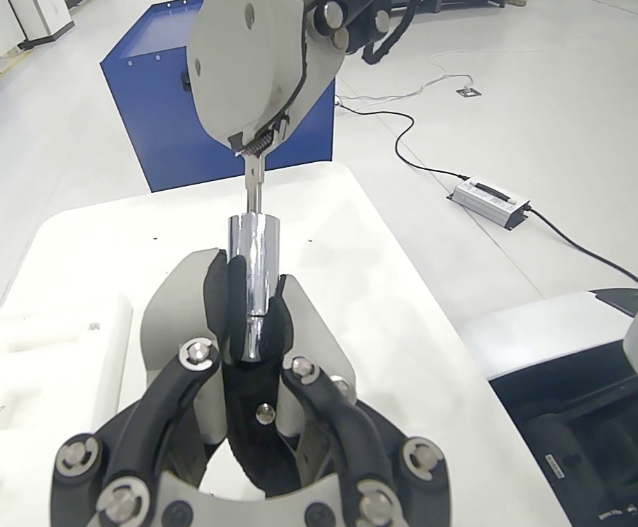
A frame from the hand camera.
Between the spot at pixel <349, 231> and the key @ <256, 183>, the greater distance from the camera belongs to the spot at pixel <349, 231>.
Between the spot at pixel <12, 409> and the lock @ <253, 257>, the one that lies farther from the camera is the spot at pixel <12, 409>.
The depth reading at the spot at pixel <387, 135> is 2026 millimeters.
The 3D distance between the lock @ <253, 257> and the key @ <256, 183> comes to 31 millimeters.
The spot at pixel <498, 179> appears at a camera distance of 1719 millimeters.
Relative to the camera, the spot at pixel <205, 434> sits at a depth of 83 millimeters.
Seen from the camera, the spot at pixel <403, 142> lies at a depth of 1977 millimeters.
